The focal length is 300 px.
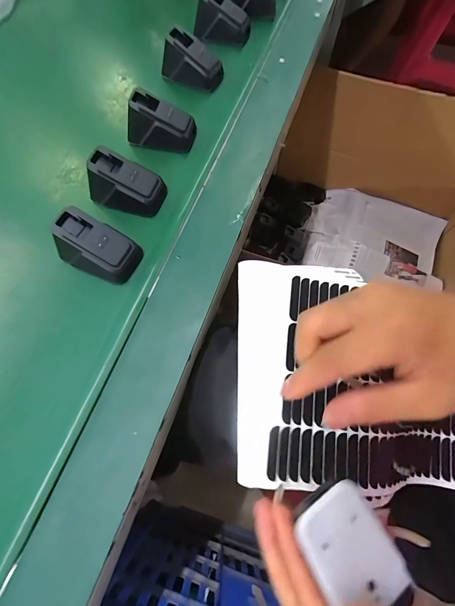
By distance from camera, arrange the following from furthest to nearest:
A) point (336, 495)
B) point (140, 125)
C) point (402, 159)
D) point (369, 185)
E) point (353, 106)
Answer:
point (369, 185) → point (402, 159) → point (353, 106) → point (140, 125) → point (336, 495)

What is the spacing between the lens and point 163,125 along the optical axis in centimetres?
30.8

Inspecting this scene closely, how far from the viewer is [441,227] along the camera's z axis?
0.796m

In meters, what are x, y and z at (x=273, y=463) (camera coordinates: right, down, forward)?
(0.033, 0.118, 0.222)

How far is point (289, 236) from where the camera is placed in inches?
31.00

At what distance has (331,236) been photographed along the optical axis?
0.795 meters

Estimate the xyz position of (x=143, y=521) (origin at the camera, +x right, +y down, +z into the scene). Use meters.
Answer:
(-0.137, 0.355, 0.493)

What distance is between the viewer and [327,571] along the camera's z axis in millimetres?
155

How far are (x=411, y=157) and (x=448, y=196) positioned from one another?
0.154m

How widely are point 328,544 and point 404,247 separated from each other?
32.48 inches

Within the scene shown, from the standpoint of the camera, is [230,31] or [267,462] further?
[230,31]

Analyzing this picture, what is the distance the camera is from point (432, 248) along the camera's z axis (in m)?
0.793

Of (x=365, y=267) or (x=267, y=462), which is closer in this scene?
(x=267, y=462)

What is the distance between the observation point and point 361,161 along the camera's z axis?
74.5 centimetres

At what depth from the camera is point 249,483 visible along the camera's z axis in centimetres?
21.7

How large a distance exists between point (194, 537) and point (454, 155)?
2.980 feet

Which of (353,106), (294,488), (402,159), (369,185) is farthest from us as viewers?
(369,185)

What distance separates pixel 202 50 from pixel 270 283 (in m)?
0.300

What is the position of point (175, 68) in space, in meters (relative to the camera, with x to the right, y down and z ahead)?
(-0.061, -0.273, 0.353)

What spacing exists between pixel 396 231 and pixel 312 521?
83.6cm

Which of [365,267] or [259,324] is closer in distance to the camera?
[259,324]

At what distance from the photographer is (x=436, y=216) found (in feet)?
2.623

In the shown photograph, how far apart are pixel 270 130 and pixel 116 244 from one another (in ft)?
0.706
